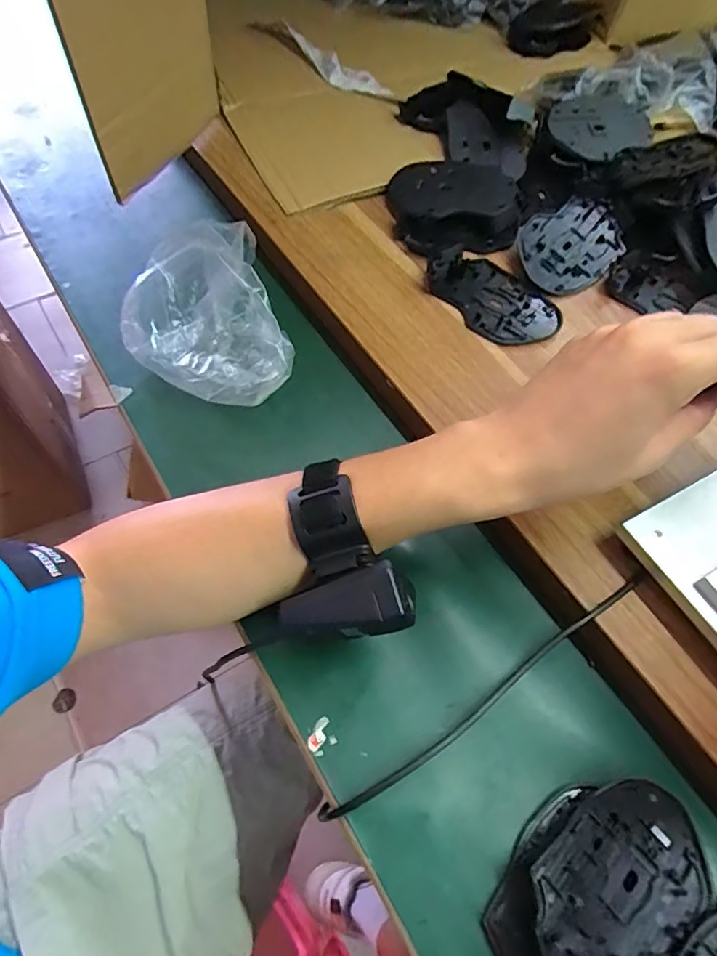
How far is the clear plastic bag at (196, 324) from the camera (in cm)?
40.1
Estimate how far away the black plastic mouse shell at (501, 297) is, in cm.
44.1
